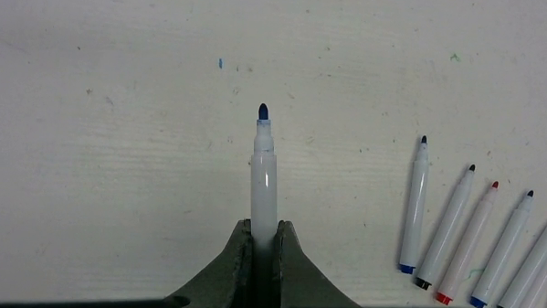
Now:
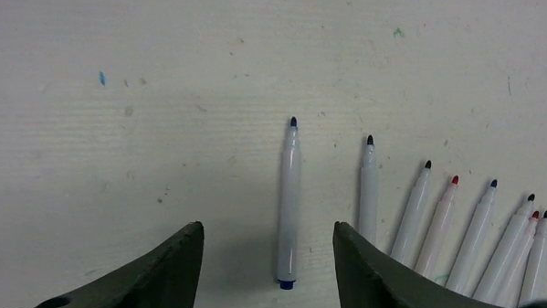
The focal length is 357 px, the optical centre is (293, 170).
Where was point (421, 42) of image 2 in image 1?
[473, 67]
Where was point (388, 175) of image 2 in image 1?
[436, 173]
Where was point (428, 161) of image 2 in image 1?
[473, 165]
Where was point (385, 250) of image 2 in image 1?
[429, 236]
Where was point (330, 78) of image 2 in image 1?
[395, 86]
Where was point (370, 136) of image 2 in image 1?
[424, 136]
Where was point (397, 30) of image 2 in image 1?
[454, 55]
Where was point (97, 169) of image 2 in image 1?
[205, 132]
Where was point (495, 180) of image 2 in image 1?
[532, 191]
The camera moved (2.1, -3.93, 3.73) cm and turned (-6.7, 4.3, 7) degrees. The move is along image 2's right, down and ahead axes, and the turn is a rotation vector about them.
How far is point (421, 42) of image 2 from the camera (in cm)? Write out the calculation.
Same point in image 1: (473, 67)
Lens distortion: small
Corrected for the turn = (473, 67) rotated by (6.7, -4.3, -7) degrees = (431, 4)
Parallax in y = 4 − 42 = -38 px
Pixels from centre = 4 − 170 = -166 px
Depth = (focal length × move down − pixels from centre × move ahead) ÷ parallax = (357 × (-3.93) − (-166) × 3.73) ÷ (-38) = (-1403.01 − (-619.18)) ÷ (-38) = -783.83 ÷ (-38) = 20.6 cm
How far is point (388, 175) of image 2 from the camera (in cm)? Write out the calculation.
Same point in image 1: (436, 173)
Lens distortion: small
Corrected for the turn = (436, 173) rotated by (6.7, -4.3, -7) degrees = (404, 116)
Parallax in y = 116 − 175 = -59 px
Pixels from centre = 116 − 170 = -54 px
Depth = (focal length × move down − pixels from centre × move ahead) ÷ parallax = (357 × (-3.93) − (-54) × 3.73) ÷ (-59) = (-1403.01 − (-201.42)) ÷ (-59) = -1201.59 ÷ (-59) = 20.4 cm
